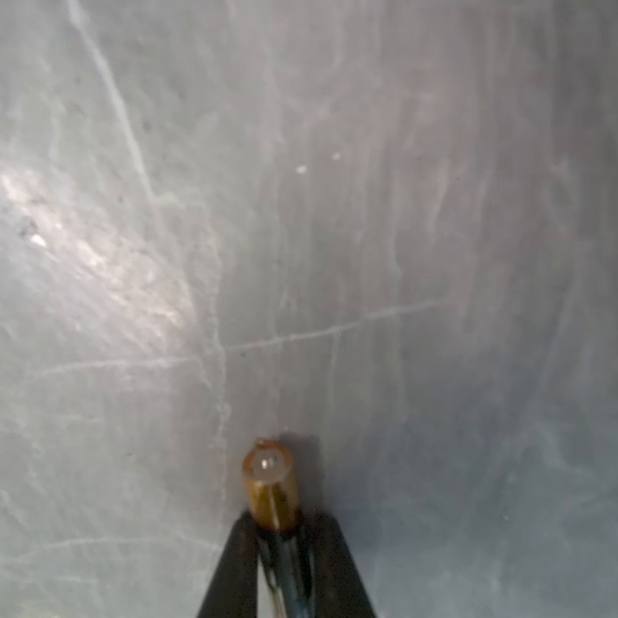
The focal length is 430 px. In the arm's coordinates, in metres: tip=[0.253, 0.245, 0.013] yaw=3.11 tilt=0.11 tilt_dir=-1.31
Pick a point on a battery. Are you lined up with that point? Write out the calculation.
Battery: pixel (268, 467)
Going straight down, the gripper lands at: (289, 538)
Offset right in the picture ~ -0.005 m
Offset up in the picture ~ 0.019 m
Picture right, in the arm's axes = (cos(yaw), sin(yaw)) = (cos(3.11), sin(3.11)) = (-1.000, 0.032)
Picture up, in the arm's axes = (-sin(yaw), cos(yaw)) = (-0.032, -1.000)
Move = offset right * picture right + offset up * picture up = -0.005 * (-1.000, 0.032) + 0.019 * (-0.032, -1.000) = (0.004, -0.019) m
Target = tip + move = (0.253, 0.245) + (0.004, -0.019) = (0.257, 0.226) m
Distance to move = sqrt(0.004**2 + (-0.019)**2) = 0.019 m
Lined up (within 0.02 m)? 0.019 < 0.02, so yes
